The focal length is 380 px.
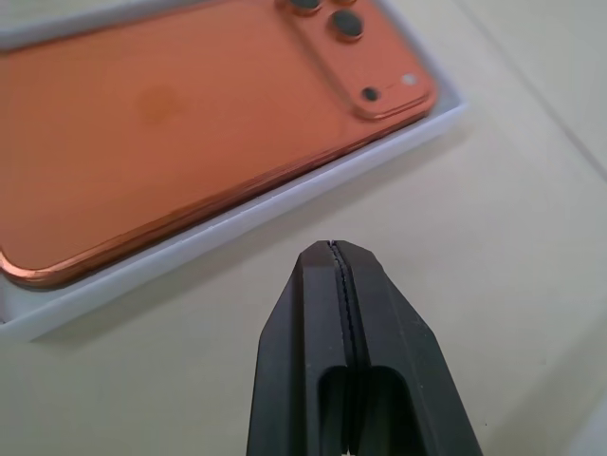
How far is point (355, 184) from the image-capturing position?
153 millimetres

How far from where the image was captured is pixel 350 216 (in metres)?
0.148

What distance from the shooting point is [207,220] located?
12.8cm

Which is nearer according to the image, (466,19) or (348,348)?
(348,348)

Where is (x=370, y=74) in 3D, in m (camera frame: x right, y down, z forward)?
(0.031, -0.066, 0.160)

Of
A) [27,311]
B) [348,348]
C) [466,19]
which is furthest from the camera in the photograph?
[466,19]

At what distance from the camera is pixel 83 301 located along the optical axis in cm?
11.2

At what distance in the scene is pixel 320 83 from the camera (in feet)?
0.507

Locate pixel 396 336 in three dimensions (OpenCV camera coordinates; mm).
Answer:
(17, 18, 63)

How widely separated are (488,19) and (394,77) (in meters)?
0.107

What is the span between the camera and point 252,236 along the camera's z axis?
135 millimetres

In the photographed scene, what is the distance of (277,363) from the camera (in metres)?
0.062

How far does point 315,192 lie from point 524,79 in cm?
15.0

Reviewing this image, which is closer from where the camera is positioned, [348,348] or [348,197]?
[348,348]

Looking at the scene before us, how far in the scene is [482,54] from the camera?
20.4 centimetres

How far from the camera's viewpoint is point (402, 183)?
0.159 meters

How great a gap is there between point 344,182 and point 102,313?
99mm

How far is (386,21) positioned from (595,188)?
0.133 m

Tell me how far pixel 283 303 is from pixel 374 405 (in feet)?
0.080

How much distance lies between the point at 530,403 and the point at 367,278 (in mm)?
111

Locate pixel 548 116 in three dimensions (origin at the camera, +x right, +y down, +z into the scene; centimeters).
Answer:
(13.4, -6.0, 19.9)

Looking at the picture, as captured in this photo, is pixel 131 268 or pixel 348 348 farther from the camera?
pixel 131 268

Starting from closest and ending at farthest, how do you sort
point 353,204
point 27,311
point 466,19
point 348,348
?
point 348,348 → point 27,311 → point 353,204 → point 466,19
